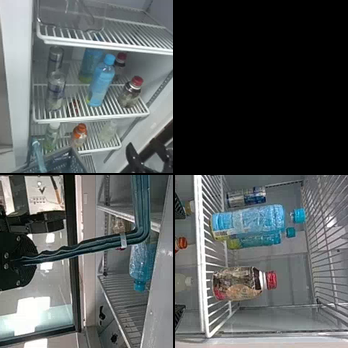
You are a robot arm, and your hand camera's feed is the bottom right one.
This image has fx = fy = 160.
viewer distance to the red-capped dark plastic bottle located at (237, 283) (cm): 30.6
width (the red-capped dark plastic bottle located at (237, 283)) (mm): 67
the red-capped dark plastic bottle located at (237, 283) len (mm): 126
